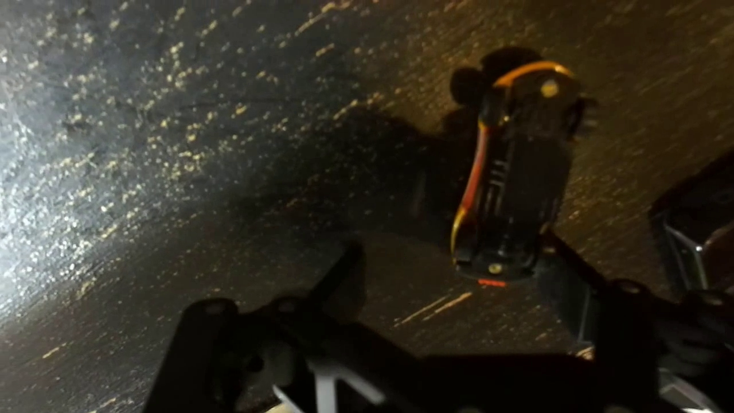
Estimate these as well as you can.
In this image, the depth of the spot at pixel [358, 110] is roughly 13 cm.
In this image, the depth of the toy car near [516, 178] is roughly 13 cm.
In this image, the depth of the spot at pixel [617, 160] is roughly 15 cm.
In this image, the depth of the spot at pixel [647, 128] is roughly 15 cm.
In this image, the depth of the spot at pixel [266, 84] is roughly 12 cm.
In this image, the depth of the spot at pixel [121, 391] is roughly 17 cm.
